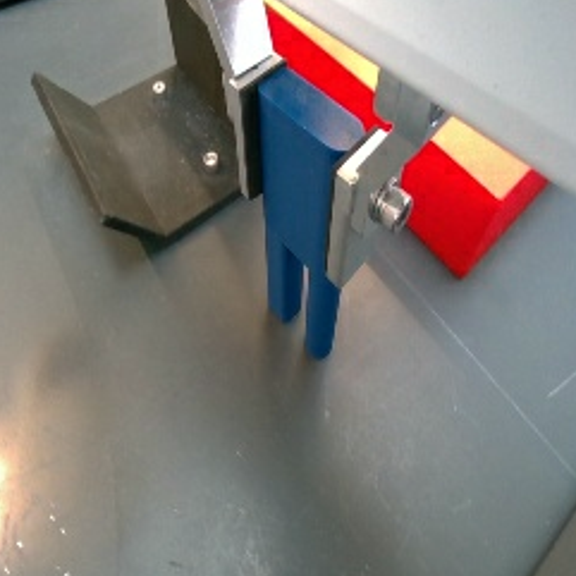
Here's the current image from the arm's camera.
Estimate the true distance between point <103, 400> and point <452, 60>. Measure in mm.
182 millimetres.
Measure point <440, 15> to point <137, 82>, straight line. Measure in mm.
289 millimetres.
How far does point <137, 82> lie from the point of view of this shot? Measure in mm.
297 millimetres.
